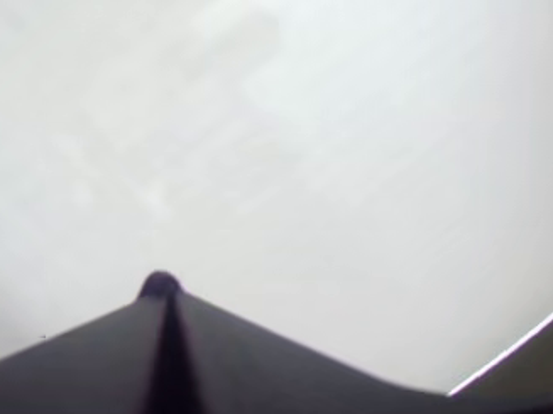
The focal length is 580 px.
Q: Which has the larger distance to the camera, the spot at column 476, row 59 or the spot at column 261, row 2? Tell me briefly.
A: The spot at column 476, row 59 is further.
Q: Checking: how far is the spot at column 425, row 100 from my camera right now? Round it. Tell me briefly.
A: It's 73 centimeters away.
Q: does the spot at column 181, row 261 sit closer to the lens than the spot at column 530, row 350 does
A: yes
